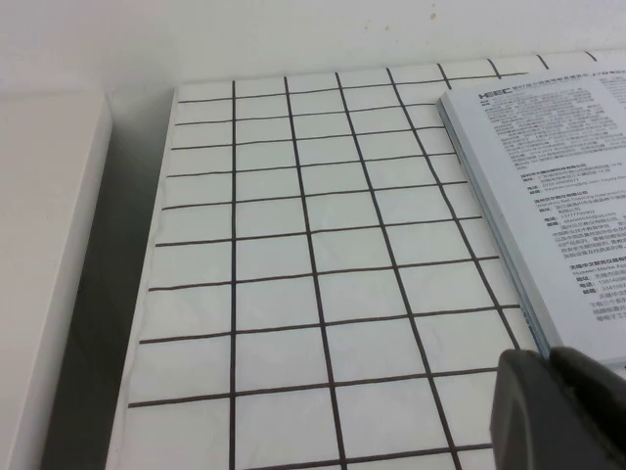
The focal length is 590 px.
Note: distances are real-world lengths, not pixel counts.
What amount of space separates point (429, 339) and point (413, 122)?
25.4 cm

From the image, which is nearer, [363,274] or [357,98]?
[363,274]

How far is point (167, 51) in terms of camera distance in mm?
582

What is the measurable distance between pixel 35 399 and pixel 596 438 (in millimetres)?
319

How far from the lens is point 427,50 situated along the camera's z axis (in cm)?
61.2

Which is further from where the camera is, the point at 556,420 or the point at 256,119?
the point at 256,119

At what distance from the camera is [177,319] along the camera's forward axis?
1.166ft

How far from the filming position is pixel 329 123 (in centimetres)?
53.5

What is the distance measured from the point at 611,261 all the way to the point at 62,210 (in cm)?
38.8

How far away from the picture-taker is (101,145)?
1.810 feet

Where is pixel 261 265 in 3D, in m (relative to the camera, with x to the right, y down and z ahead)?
(-0.032, 0.015, 0.390)

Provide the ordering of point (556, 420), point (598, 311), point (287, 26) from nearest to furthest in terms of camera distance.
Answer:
point (556, 420) < point (598, 311) < point (287, 26)

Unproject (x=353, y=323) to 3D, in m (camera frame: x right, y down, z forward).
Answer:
(0.026, 0.048, 0.348)

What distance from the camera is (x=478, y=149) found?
0.486 meters

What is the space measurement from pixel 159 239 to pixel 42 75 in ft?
0.923

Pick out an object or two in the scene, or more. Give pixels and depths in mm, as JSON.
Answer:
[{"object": "white block", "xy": [44, 246], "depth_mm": 417}]

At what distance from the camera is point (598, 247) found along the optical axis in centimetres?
39.2

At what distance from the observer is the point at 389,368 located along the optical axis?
32.2cm
